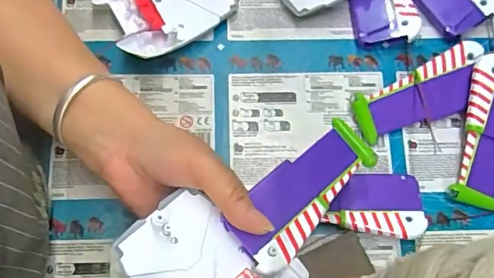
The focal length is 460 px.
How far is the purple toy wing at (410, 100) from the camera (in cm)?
39.1
